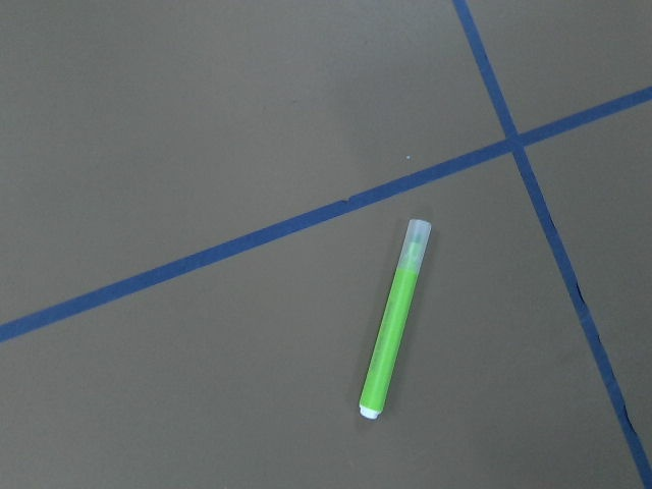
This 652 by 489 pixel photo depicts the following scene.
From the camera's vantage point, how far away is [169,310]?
0.308 meters

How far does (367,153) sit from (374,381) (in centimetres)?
15.6

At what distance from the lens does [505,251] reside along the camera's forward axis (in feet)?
1.120

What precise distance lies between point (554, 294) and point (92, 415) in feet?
1.064

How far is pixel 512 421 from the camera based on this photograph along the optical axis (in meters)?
0.331

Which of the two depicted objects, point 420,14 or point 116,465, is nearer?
point 116,465

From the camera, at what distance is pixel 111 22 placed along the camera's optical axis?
32.0cm

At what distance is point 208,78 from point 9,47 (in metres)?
0.130

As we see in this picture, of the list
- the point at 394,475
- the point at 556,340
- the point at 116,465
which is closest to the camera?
the point at 116,465

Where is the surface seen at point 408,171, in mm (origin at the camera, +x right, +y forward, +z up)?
(58, 337, 53)

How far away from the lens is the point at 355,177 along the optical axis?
0.332m

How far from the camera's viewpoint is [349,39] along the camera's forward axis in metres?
0.341

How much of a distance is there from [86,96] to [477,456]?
0.360 m

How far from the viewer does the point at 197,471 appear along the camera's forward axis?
0.990ft

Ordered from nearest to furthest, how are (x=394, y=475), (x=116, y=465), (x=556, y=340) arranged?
(x=116, y=465) → (x=394, y=475) → (x=556, y=340)

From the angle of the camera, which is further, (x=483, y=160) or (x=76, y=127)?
(x=483, y=160)

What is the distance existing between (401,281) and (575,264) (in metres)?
0.136

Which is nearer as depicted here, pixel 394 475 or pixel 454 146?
pixel 394 475

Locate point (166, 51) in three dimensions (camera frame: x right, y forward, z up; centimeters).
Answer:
(-10.9, 32.3, 13.3)

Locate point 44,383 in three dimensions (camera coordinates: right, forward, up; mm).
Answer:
(-176, 295, -86)

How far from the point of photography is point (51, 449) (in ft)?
0.958

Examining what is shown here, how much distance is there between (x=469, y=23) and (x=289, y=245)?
0.214 m

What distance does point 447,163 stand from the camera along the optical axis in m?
0.342
